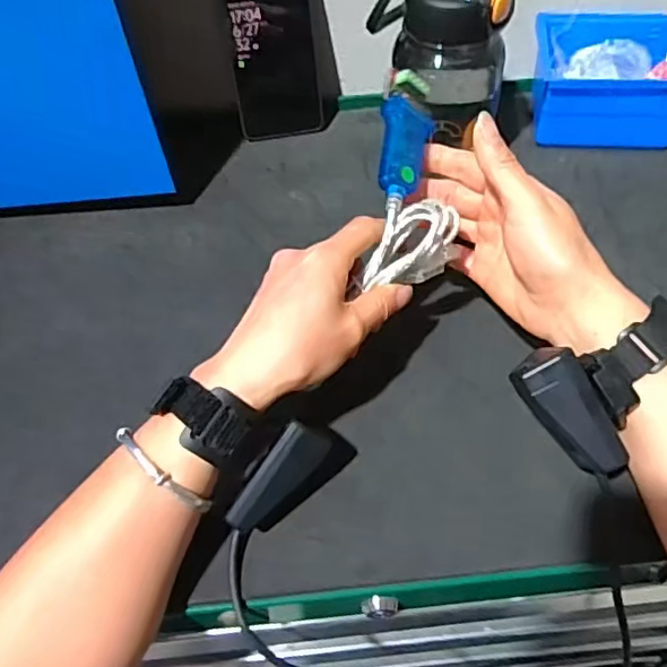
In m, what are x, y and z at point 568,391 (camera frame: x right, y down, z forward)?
(0.123, 0.033, 0.327)

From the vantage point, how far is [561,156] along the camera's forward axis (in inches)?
22.77

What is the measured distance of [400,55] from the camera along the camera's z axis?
0.51 meters

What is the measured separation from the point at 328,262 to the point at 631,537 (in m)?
0.23

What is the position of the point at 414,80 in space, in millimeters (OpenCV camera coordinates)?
(52, -156, 410)

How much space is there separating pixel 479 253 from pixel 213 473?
0.23 m

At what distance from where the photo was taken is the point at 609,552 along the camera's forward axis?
0.35 meters

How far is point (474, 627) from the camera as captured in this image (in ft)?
1.54

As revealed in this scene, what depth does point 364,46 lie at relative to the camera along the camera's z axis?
0.60 m

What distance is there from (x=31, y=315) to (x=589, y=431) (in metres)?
0.41

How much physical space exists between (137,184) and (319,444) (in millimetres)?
559

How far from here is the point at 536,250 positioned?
1.153ft

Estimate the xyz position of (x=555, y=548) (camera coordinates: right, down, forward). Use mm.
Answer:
(129, 127, 357)

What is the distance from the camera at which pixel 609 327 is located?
34.3cm

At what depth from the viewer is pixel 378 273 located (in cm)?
39.3

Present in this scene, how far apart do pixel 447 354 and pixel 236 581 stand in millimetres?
206

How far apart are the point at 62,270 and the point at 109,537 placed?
0.30 meters

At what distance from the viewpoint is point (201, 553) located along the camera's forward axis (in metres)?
0.36
